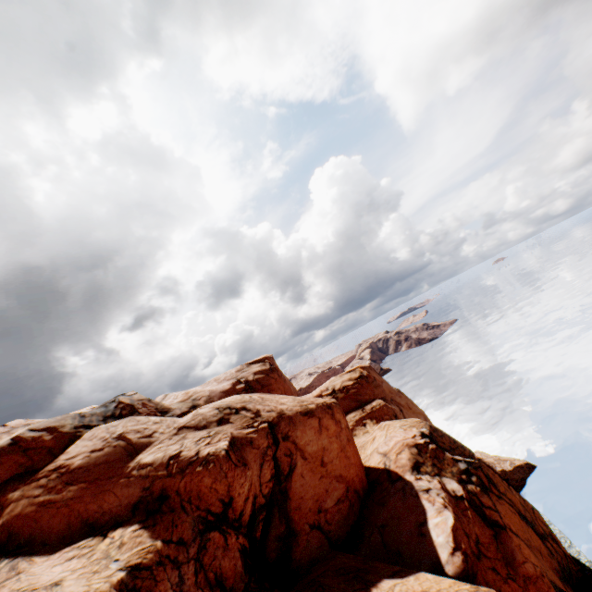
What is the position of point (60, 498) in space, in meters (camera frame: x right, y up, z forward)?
(-13.11, -11.26, 16.48)

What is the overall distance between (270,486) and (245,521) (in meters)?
2.45

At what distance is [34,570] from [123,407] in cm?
1167

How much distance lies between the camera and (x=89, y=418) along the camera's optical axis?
22.8 m

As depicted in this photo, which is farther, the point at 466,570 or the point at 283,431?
the point at 283,431

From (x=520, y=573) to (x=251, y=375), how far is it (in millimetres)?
24511

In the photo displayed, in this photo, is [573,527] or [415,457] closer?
[415,457]

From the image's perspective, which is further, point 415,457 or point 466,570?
point 415,457

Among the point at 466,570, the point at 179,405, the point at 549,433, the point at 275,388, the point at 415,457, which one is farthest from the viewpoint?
the point at 549,433

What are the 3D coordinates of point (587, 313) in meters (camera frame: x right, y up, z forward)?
(71.48, -4.19, 72.50)

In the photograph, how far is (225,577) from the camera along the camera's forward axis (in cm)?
1506

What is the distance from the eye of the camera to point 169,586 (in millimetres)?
13234

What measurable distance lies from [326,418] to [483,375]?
203 feet

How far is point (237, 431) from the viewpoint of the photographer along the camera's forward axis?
67.5 feet

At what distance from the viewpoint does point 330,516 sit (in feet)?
69.6

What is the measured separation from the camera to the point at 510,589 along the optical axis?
53.6ft

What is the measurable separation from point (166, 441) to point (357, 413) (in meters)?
27.2

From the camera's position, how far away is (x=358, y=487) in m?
23.4

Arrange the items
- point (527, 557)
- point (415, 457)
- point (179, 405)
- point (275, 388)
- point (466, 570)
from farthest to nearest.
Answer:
point (275, 388), point (179, 405), point (415, 457), point (527, 557), point (466, 570)

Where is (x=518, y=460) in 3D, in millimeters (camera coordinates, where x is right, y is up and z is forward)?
(29593, -21841, 39375)

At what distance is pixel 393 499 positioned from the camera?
71.8 ft

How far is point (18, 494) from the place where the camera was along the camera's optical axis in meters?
16.5

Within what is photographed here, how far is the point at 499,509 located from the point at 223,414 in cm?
2054
